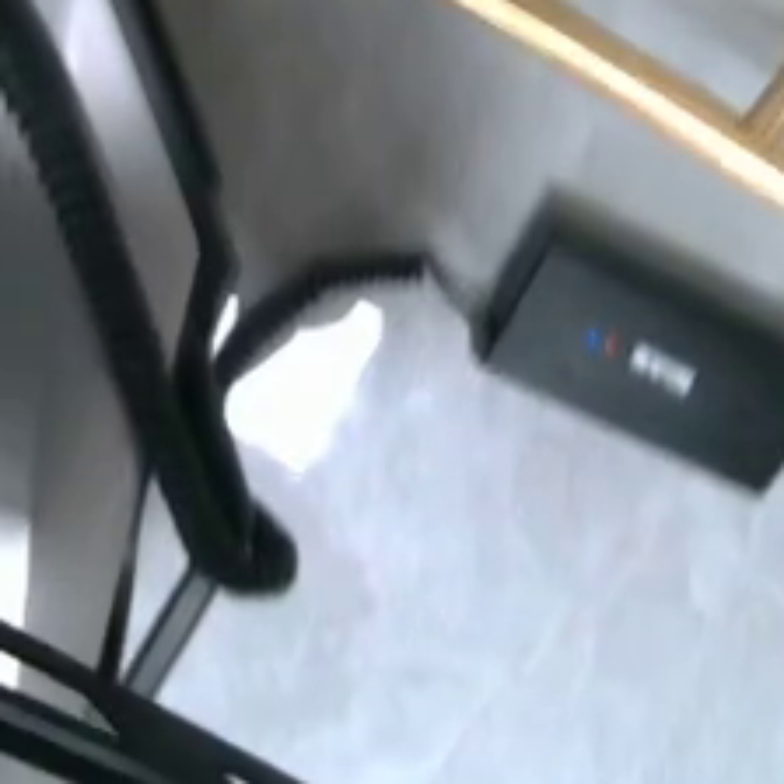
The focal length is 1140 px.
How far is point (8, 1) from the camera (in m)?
0.41
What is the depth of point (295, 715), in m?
0.84
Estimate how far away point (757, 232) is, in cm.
68.7
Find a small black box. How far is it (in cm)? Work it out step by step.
Position in the image: (621, 327)
Endpoints: (620, 429), (696, 268)
Span in pixels = √((696 - 620)² + (429 - 268)²) = 178 px
Physical span ≈ 11.1 cm
Distance from the camera = focal length × physical span / span in pixels = 1140 × 11.1 / 178 = 71.1 cm
